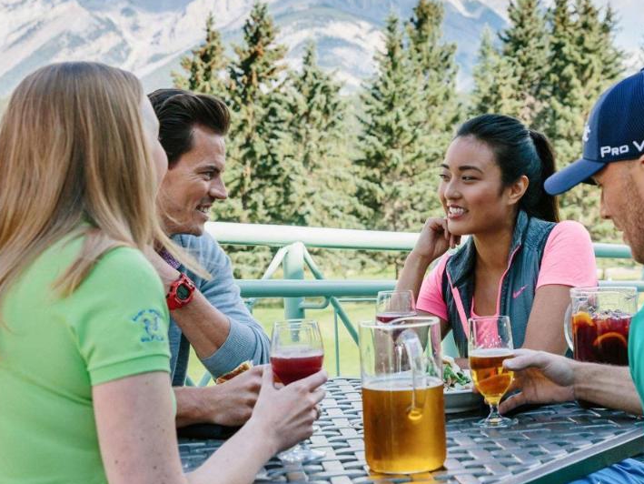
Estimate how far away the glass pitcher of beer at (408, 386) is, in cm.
144.2
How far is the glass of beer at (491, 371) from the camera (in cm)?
185.7
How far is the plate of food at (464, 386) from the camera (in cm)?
194.6
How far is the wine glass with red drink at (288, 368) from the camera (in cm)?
169.5
